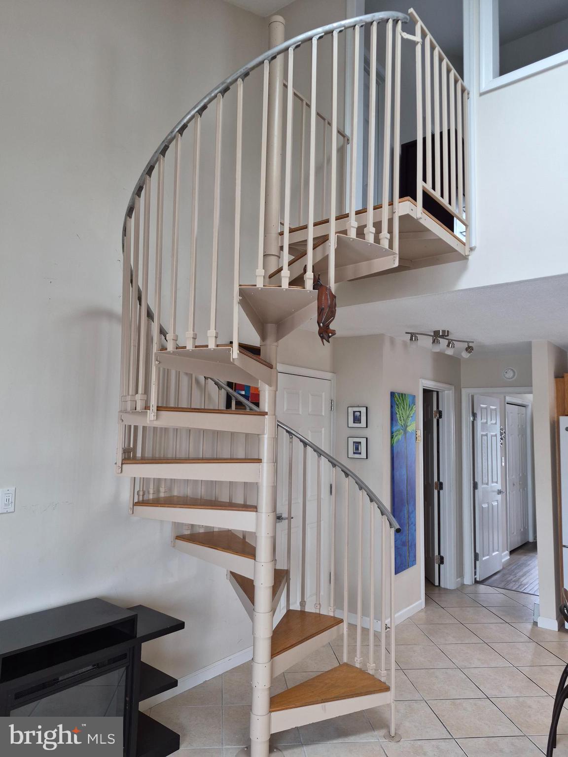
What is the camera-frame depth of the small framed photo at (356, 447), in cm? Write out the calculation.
Edges: (357, 437), (357, 459)
Actual size parallel to the image plane ≈ 19.2 cm
Size in pixels = 459 - 437 = 22 px
Focal length ≈ 500 px
Depth = focal length · actual size / size in pixels = 500 · 19.2 / 22 = 436.4 cm
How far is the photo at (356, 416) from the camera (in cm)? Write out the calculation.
Edges: (357, 406), (357, 428)
Actual size parallel to the image plane ≈ 19.2 cm
Size in pixels = 428 - 406 = 22 px
Depth = focal length · actual size / size in pixels = 500 · 19.2 / 22 = 436.4 cm
